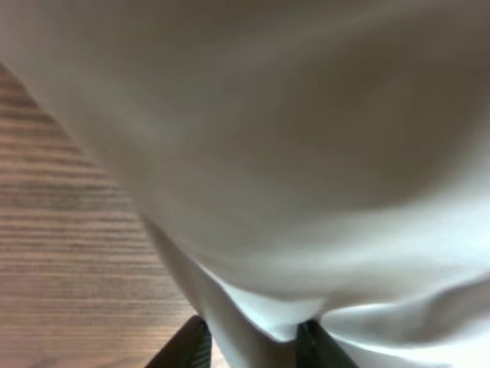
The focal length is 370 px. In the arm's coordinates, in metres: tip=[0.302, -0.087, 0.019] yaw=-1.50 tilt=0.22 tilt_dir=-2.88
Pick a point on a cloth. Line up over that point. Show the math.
Cloth: at (358, 147)
Where the gripper would land: (251, 274)
Offset right in the picture ≈ 0.026 m
Offset up in the picture ≈ 0.041 m
Picture right, in the arm's axes = (cos(yaw), sin(yaw)) = (cos(-1.50), sin(-1.50)) = (0.071, -0.997)
Picture up, in the arm's axes = (-sin(yaw), cos(yaw)) = (0.997, 0.071)
Move = offset right × picture right + offset up × picture up = 0.026 × (0.071, -0.997) + 0.041 × (0.997, 0.071) = (0.043, -0.023) m
Target = tip + move = (0.302, -0.087) + (0.043, -0.023) = (0.345, -0.110) m
Distance to move = √(0.043² + (-0.023)²) = 0.049 m
Lined up to begin with (within 0.02 m)? 0.049 ≥ 0.02, so no
